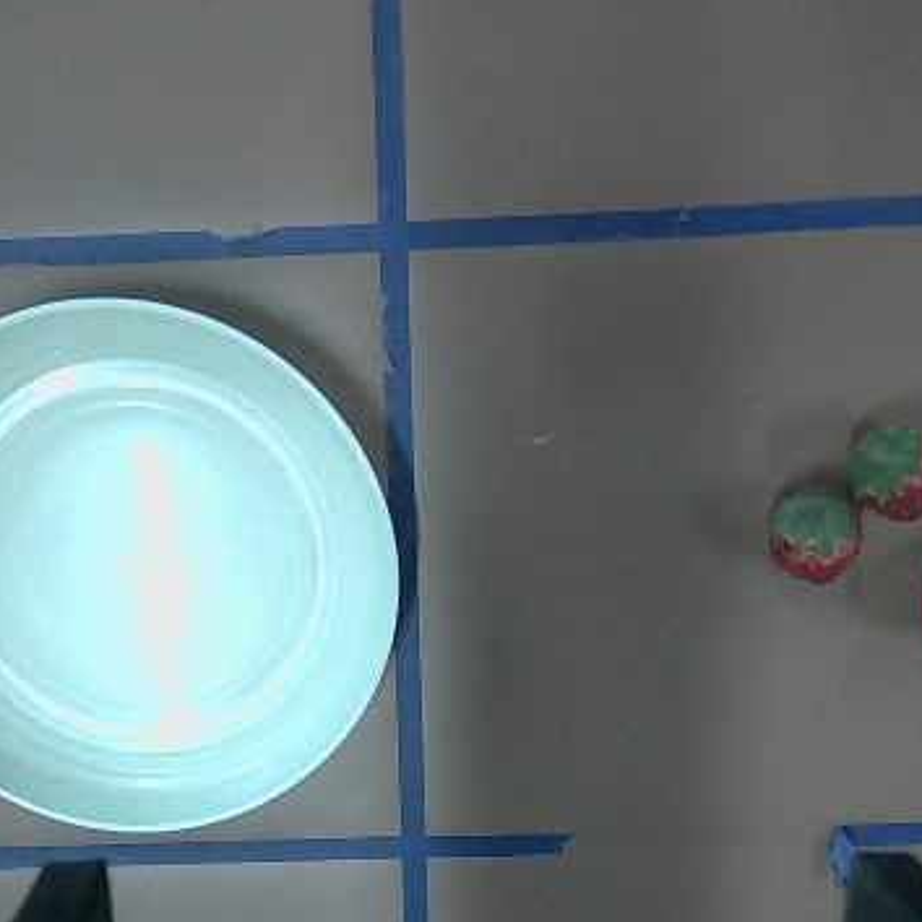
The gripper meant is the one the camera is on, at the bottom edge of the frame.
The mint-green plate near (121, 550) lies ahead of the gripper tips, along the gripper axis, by 298 mm.
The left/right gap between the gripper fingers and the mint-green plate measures 118 mm left.
